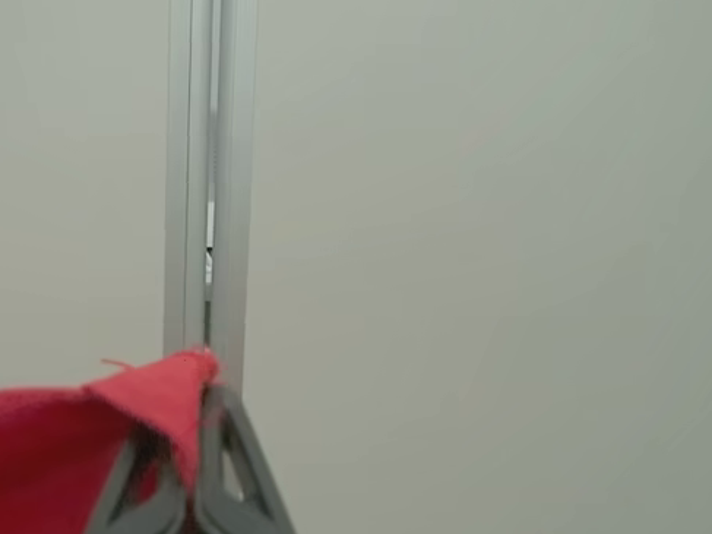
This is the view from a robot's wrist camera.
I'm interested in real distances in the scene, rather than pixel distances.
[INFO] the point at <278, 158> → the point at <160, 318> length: 0.174 metres
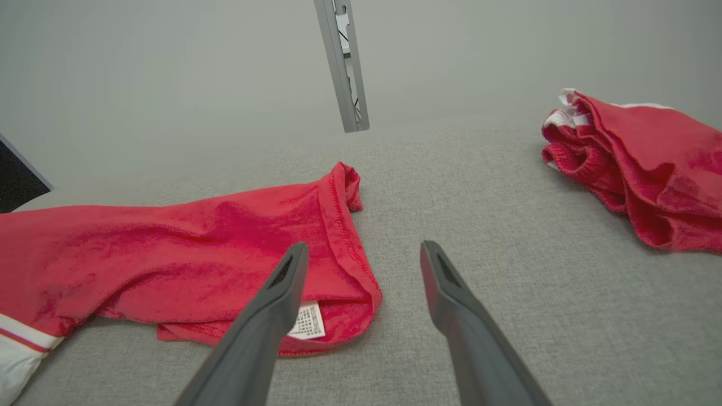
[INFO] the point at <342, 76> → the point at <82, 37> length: 0.594 metres
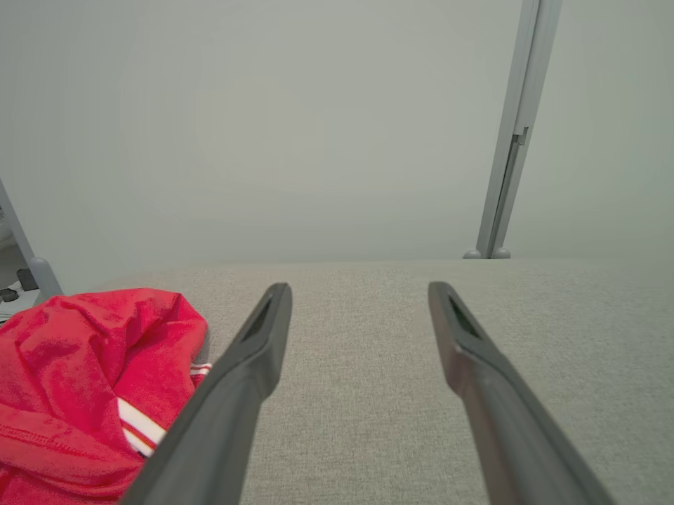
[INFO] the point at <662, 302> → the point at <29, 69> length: 1.003 metres
